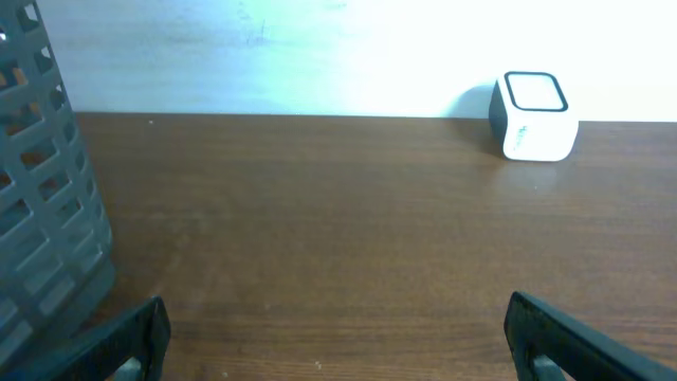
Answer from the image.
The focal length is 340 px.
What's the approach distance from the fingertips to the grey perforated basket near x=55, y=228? I'd say 0.121 meters.
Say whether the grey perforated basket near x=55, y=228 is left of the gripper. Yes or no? yes
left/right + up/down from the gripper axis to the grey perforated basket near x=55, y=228 Shift 0.188 meters left and 0.049 meters down.
